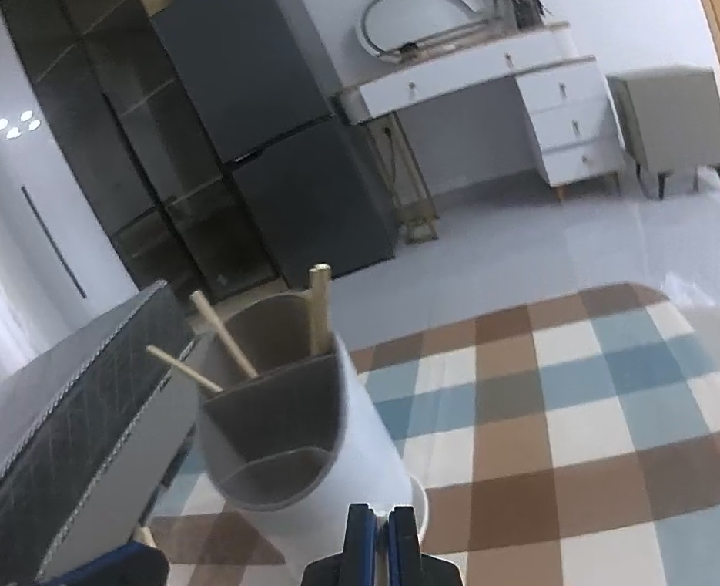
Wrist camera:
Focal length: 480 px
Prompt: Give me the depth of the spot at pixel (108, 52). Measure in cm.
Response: about 176.7 cm

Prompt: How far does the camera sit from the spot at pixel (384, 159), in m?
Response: about 2.230 m

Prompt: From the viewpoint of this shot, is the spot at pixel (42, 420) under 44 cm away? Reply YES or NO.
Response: NO

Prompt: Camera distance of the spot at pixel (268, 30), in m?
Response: about 1.583 m

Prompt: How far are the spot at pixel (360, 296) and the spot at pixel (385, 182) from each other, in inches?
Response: about 29.8 in

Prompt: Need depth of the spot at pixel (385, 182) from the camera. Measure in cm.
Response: about 223.9 cm

